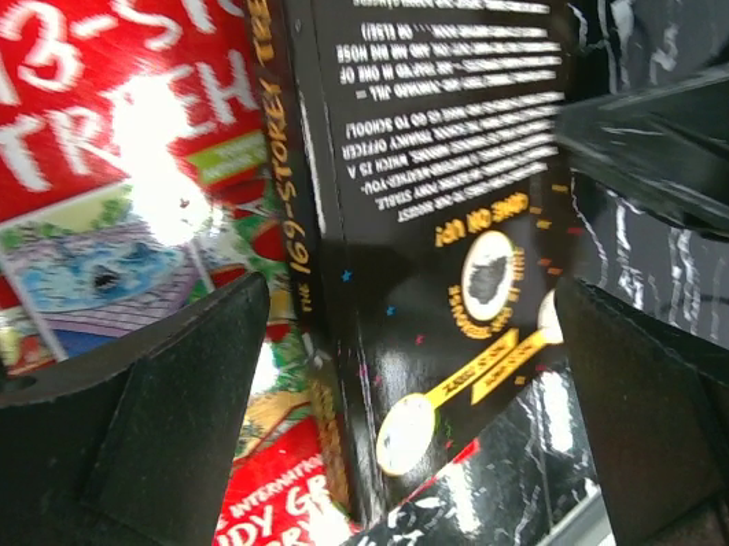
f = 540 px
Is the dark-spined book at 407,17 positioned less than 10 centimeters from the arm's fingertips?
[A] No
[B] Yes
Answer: B
